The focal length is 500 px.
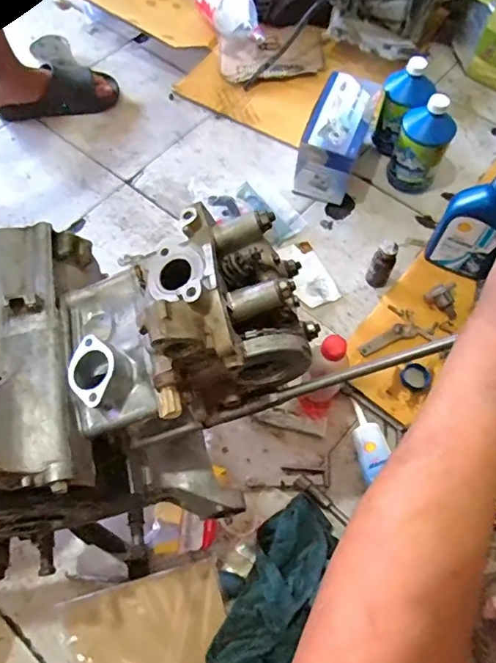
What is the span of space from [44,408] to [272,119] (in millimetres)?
861

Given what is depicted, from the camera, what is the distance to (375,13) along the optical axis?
109.2 cm

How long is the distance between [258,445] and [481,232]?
46.3cm

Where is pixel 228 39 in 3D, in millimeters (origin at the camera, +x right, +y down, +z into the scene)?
(-43, -658, 1132)

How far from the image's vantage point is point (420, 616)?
22.4 cm

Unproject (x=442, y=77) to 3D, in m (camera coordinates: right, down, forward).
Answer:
(0.440, -0.576, 1.139)

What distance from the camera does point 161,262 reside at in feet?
1.169

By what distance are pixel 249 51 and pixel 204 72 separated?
0.127 metres

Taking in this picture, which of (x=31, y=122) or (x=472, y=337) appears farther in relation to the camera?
(x=31, y=122)

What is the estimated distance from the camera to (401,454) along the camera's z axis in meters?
0.270

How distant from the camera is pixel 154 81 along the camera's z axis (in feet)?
3.555

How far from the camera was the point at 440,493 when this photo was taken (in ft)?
0.809

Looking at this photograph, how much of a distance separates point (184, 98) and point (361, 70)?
0.383m

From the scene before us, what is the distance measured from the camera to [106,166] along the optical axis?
97.3 centimetres

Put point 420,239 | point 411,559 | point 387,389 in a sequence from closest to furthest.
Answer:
point 411,559, point 387,389, point 420,239

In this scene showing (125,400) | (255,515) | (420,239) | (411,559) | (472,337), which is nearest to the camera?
(411,559)

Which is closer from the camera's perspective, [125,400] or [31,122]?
[125,400]

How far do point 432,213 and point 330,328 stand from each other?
332 mm

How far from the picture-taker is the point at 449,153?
0.989 metres

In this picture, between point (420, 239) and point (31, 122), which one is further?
point (31, 122)

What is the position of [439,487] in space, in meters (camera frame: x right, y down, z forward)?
(0.096, 0.078, 0.248)

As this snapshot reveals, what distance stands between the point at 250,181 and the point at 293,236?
0.512 ft

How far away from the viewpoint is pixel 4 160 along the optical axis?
0.999m
